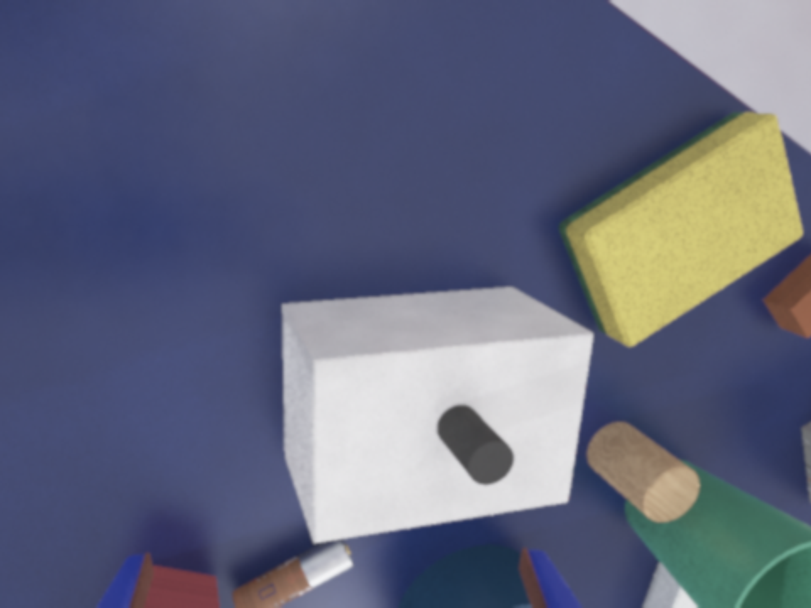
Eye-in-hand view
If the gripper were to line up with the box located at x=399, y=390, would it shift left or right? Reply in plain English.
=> In this image, the box located at x=399, y=390 sits on the gripper's right.
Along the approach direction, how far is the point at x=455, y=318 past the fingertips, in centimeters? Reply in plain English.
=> The approach-axis offset between the TCP and the point at x=455, y=318 is 14.4 centimeters.
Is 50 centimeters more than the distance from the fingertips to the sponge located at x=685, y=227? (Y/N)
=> Y
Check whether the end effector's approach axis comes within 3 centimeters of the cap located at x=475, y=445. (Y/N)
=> N
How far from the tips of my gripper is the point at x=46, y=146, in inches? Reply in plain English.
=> From the fingertips, the distance to the point at x=46, y=146 comes to 7.9 inches.
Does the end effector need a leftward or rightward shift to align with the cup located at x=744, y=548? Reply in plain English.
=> Relative to the end effector, the cup located at x=744, y=548 falls on the right.
